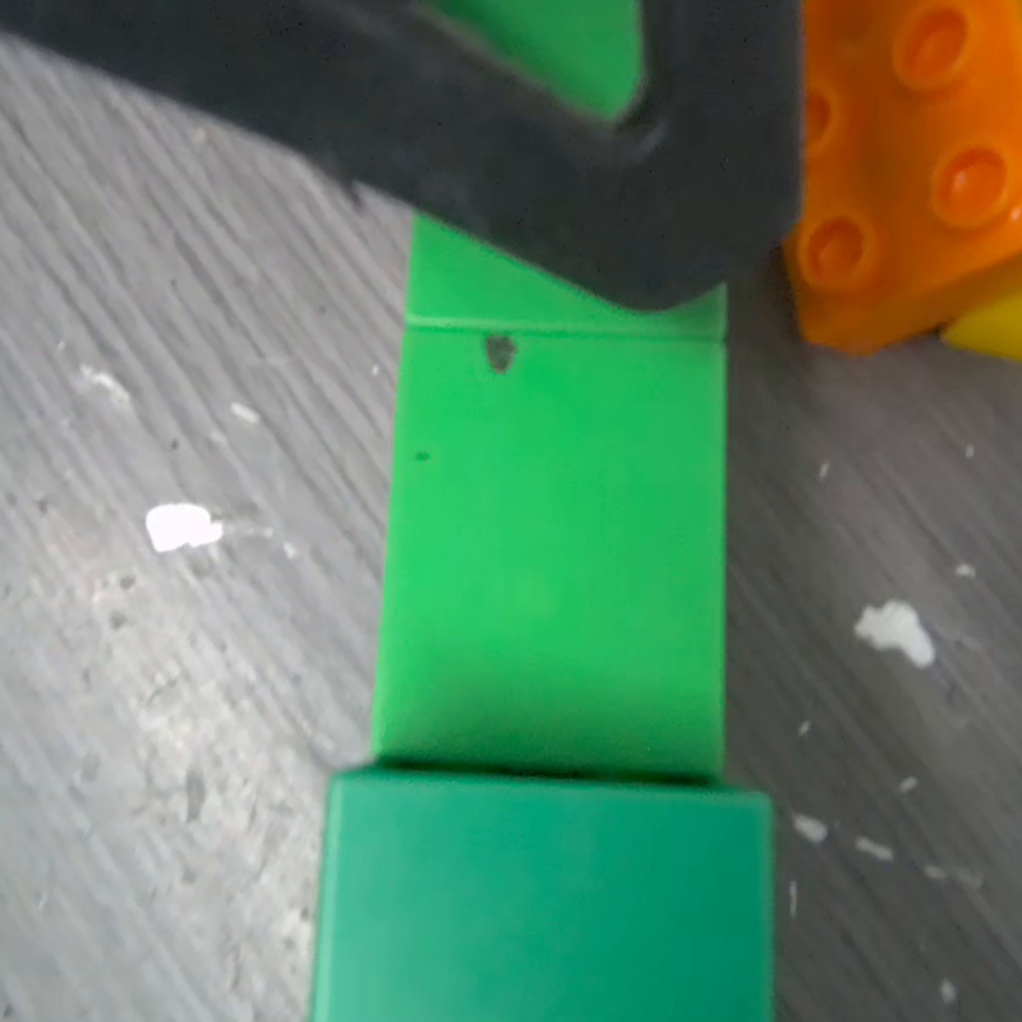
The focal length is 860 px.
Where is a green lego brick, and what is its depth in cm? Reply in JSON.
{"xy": [461, 985], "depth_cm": 6.0}
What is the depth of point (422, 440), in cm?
8.0
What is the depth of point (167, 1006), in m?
0.121
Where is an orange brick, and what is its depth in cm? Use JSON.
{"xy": [938, 219], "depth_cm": 9.7}
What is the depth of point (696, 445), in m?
0.078
